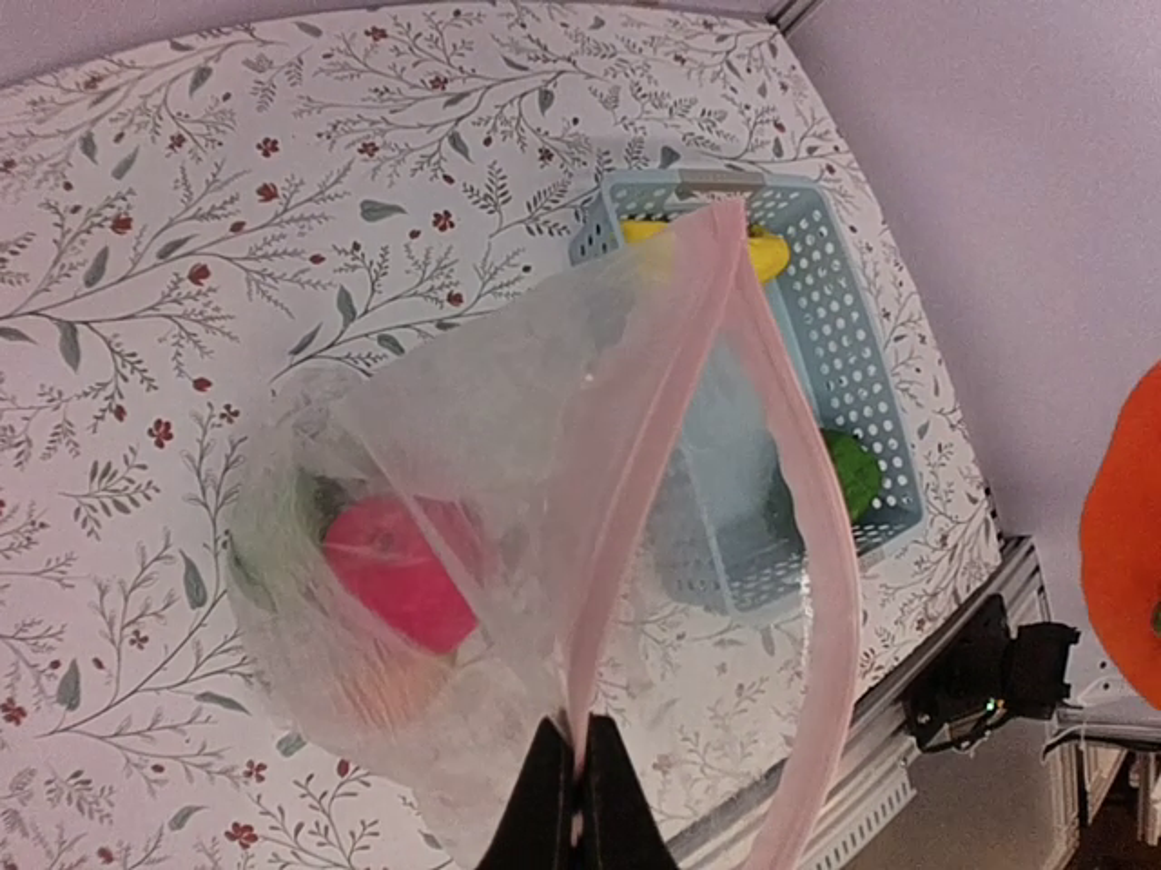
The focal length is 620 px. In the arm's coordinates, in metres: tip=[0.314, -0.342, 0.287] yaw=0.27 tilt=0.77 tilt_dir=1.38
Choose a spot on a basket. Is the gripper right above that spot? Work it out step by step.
Basket: pixel (728, 557)
Spot straight below the gripper: (390, 613)
Gap right in the picture ≈ 0.234 m
Gap up in the picture ≈ 0.035 m
Picture right, in the arm's axes = (cos(yaw), sin(yaw)) = (cos(0.27), sin(0.27)) = (0.964, 0.267)
Picture up, in the arm's axes = (-sin(yaw), cos(yaw)) = (-0.267, 0.964)
Move = gap right × picture right + gap up × picture up = 0.234 × (0.964, 0.267) + 0.035 × (-0.267, 0.964) = (0.216, 0.096) m
New position = tip + move = (0.314, -0.342) + (0.216, 0.096) = (0.530, -0.246) m
Distance to move = √(0.216² + 0.096²) = 0.236 m
Lined up (within 0.02 m)? 0.236 ≥ 0.02, so no
